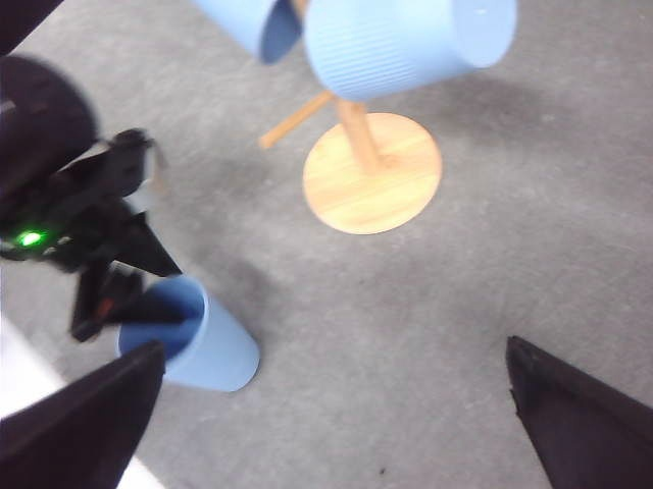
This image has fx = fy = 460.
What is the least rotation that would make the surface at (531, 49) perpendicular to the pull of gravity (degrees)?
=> 0 degrees.
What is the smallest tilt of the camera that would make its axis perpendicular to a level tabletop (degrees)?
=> 30 degrees.
